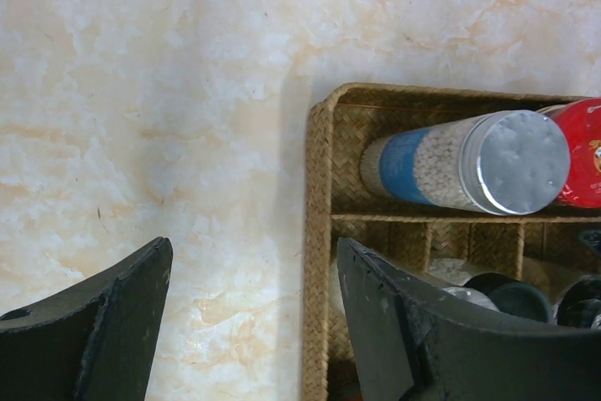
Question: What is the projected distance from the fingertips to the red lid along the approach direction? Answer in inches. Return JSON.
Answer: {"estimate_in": 3.5}

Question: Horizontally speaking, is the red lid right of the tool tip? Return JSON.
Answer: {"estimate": true}

